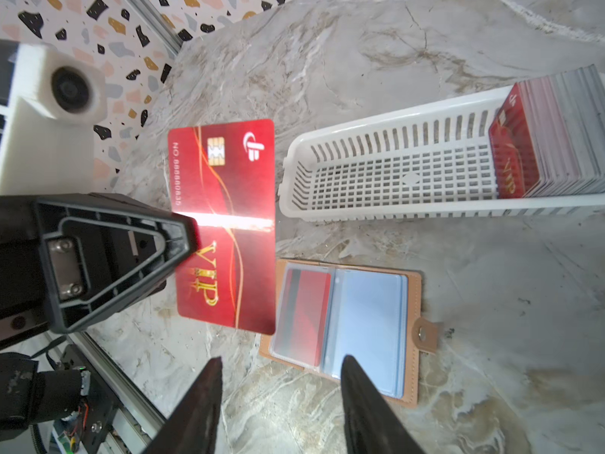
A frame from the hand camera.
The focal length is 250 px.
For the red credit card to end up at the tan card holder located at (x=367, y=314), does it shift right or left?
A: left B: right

B

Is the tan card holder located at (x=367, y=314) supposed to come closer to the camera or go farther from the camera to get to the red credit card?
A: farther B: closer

B

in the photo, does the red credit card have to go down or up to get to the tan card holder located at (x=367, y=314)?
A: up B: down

B

